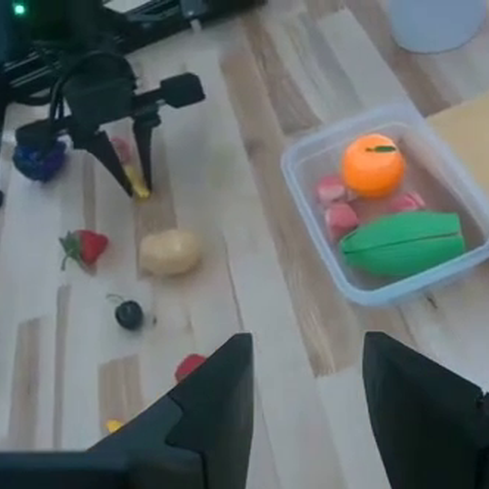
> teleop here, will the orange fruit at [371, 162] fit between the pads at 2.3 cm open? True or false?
False.
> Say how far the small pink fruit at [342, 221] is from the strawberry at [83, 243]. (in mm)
~252 mm.
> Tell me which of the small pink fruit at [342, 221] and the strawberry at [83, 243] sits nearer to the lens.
The small pink fruit.
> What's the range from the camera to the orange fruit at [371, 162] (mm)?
~390 mm.
